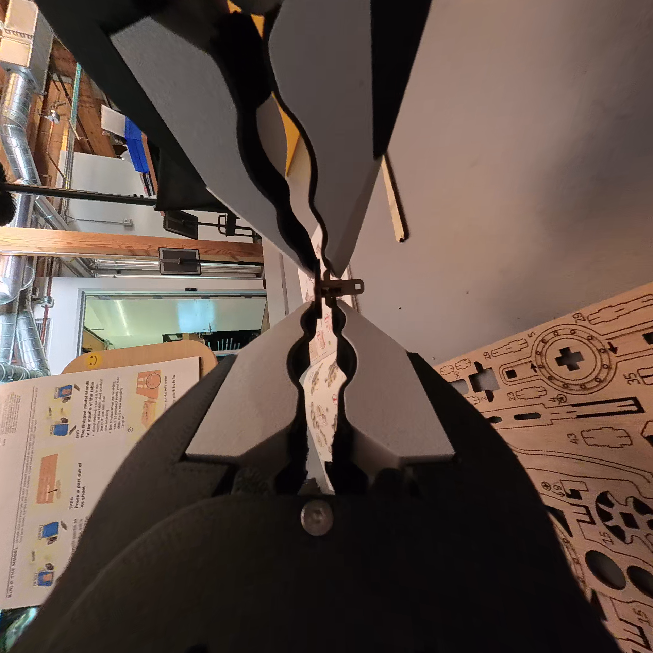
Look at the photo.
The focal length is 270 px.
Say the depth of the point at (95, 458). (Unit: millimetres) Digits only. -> 378
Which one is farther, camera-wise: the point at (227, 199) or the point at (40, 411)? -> point at (40, 411)
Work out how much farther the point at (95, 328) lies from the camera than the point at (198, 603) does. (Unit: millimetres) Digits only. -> 4145
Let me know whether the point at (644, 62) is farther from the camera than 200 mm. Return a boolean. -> False
